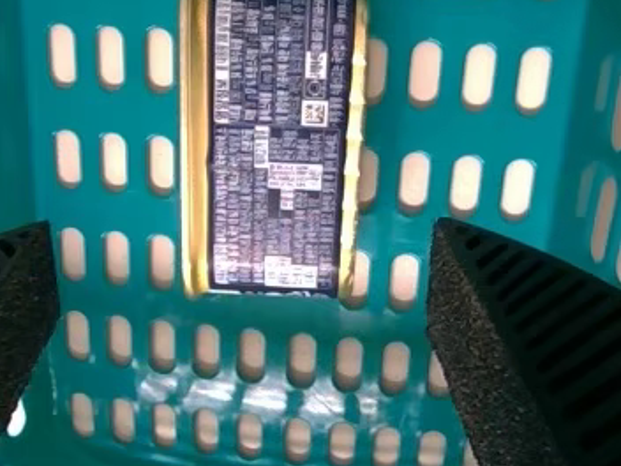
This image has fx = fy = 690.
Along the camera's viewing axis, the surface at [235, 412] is 11.1 in out.
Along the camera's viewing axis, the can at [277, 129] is 7.5 in out.
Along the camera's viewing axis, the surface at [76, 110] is 9.6 in out.
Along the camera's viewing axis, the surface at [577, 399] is 3.4 in out.
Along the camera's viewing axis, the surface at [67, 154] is 9.9 in out.
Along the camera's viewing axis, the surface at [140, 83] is 9.5 in out.
